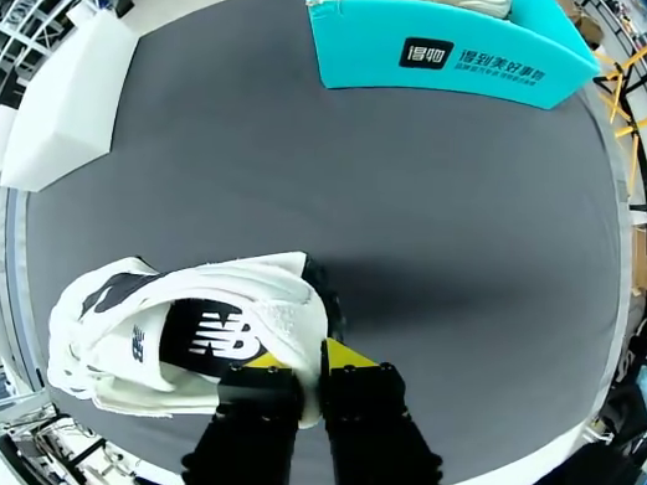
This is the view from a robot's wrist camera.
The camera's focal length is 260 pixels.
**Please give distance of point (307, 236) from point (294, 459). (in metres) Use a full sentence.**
A straight line from point (307, 236) to point (294, 459) would be 0.351 m long.

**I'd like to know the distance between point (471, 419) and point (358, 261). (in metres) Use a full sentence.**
Point (358, 261) lies at a distance from point (471, 419) of about 0.317 m.

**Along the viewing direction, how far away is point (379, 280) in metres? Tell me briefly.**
The camera sees point (379, 280) at a depth of 0.301 m.

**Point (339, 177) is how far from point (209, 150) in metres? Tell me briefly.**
As the crow flies, point (209, 150) to point (339, 177) is 0.183 m.

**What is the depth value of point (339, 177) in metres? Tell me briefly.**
The distance from the camera to point (339, 177) is 0.305 m.

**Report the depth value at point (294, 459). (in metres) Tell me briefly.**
The camera's distance to point (294, 459) comes out to 0.304 m.

